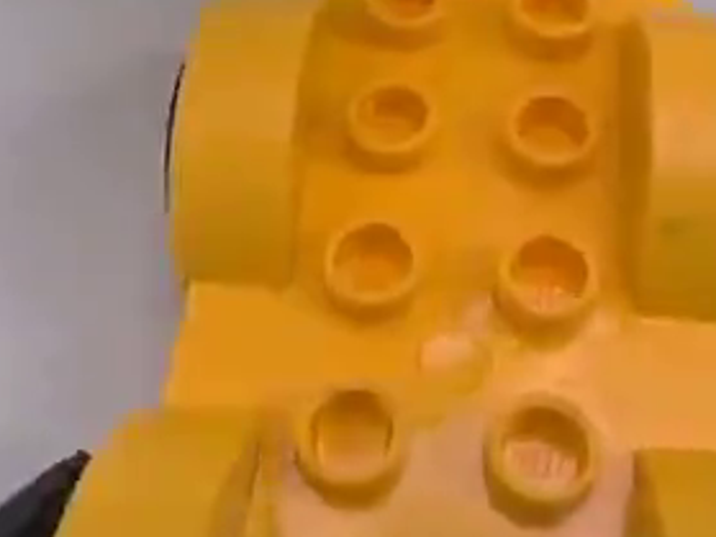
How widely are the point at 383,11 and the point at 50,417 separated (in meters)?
0.06

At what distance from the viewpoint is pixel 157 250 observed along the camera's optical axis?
0.12 m

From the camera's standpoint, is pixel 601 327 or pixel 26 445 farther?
pixel 26 445

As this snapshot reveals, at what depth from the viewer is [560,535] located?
83 mm

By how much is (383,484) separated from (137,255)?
0.05 metres

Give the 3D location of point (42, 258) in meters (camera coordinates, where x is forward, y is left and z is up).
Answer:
(0.125, 0.038, 0.002)

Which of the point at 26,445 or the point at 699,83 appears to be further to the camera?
the point at 26,445

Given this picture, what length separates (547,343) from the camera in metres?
0.09

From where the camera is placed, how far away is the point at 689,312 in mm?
91

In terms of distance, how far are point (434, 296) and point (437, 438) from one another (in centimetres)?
1.3

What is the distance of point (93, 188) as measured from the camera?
128 millimetres

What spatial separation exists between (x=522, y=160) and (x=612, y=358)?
0.02 m

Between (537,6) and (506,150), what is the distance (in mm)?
18

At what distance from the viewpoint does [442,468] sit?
3.39 inches

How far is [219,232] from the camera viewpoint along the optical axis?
9.3 cm

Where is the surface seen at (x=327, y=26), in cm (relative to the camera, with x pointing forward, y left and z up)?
(10.2, 0.3, 2.5)

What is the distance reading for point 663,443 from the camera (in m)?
0.09

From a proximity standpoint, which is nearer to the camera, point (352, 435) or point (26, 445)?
point (352, 435)

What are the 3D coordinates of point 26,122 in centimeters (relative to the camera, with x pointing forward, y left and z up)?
(13.3, 4.3, 1.9)

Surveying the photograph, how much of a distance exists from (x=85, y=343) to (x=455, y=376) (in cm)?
5.0

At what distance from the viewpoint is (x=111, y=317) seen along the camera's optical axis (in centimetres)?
12.1
